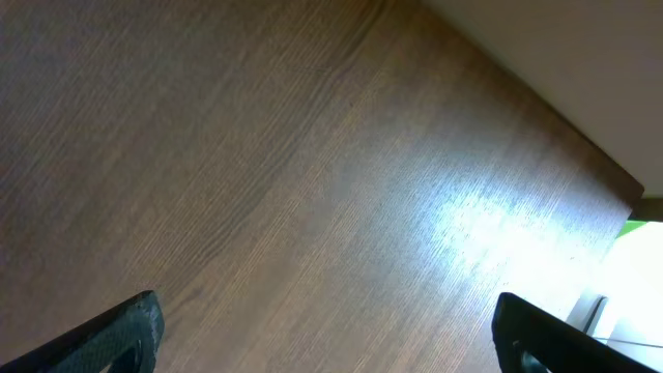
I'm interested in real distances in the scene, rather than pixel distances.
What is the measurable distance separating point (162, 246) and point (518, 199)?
0.39 m

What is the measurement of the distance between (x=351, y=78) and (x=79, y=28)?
257 millimetres

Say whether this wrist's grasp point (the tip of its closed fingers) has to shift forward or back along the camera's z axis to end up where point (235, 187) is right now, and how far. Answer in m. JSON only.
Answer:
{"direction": "forward", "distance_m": 0.237}

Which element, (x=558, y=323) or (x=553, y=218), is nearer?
(x=558, y=323)

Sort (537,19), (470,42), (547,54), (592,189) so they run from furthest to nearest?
(592,189)
(470,42)
(547,54)
(537,19)

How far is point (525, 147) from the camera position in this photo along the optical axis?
1.252 feet

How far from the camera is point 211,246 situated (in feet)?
1.08

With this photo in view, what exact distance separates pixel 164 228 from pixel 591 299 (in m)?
0.50

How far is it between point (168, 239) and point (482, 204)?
333 mm

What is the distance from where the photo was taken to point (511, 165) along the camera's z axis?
37.9 centimetres

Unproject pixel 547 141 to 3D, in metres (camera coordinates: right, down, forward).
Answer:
(0.253, -0.051, 0.386)

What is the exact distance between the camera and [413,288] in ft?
1.20

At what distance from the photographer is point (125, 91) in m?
0.31

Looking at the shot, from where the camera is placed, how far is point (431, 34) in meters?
0.36

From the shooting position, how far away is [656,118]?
12.55 inches

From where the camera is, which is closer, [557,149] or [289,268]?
[289,268]

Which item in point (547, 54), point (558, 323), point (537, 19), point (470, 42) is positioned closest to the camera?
point (558, 323)

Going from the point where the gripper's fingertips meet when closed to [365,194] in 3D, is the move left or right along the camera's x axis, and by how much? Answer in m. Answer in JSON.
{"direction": "right", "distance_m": 0.039}

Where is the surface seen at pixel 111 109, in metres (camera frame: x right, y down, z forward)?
(-0.203, -0.071, 0.311)

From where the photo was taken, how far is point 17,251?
0.30 metres

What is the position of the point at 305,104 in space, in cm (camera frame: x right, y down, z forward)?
(-2.4, -8.2, 34.0)

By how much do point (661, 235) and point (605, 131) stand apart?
0.16 metres

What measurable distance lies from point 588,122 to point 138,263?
19.61 inches

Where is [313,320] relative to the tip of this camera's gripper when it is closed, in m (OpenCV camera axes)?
(-0.016, 0.106, 0.255)

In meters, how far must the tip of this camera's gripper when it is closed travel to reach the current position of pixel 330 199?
0.25

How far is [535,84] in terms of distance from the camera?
14.58 inches

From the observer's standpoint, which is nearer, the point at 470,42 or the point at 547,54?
the point at 547,54
